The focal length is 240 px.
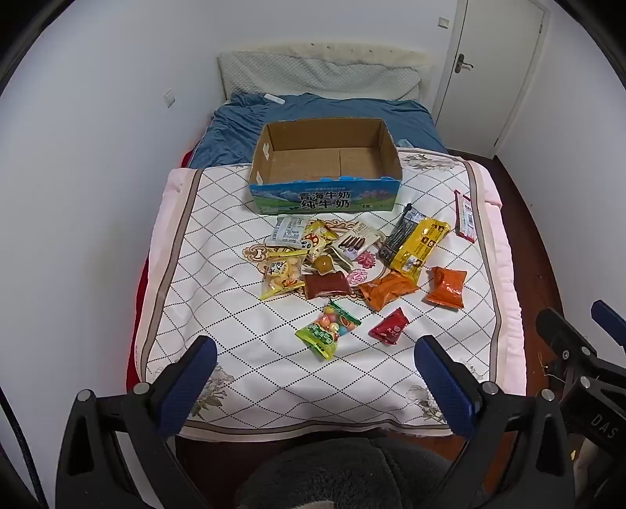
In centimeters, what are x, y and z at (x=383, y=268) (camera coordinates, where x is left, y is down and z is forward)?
(-15.6, 0.8, 51.9)

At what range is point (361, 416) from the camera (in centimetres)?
41.8

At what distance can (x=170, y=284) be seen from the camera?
0.503m

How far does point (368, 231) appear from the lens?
21.08 inches

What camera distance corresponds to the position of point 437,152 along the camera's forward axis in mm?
639

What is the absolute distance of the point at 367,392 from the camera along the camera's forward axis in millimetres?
412

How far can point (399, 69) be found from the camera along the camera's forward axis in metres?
1.216

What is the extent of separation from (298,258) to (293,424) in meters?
0.351

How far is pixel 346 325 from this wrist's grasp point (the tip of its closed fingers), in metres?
0.306

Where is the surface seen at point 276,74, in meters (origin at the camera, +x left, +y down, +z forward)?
(0.263, -1.371, 1.328)

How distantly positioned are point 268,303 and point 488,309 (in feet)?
1.602

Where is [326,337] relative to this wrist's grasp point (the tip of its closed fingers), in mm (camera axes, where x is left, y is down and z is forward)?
(-24, 90, 271)

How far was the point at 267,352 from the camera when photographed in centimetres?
41.3

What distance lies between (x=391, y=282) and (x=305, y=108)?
4.719 feet

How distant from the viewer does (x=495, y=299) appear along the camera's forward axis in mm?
452

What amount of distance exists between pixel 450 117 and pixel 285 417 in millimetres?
2368

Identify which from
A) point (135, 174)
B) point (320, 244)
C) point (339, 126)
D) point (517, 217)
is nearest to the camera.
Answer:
point (320, 244)

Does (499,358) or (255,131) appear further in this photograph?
(255,131)

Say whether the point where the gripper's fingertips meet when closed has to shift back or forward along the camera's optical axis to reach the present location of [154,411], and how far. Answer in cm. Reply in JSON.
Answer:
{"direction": "back", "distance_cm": 7.2}

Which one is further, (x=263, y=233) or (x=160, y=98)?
(x=160, y=98)

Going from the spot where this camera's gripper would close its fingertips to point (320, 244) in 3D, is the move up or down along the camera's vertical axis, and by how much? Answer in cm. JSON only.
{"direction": "up", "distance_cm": 8.0}

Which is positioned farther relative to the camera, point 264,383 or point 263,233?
point 263,233

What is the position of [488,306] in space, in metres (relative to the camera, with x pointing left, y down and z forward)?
(-0.404, 0.096, 0.440)

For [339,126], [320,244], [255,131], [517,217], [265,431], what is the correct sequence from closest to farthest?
[265,431] → [320,244] → [339,126] → [255,131] → [517,217]

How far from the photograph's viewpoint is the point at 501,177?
1767 mm

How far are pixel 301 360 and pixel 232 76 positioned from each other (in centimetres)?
189.4

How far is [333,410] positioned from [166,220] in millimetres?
615
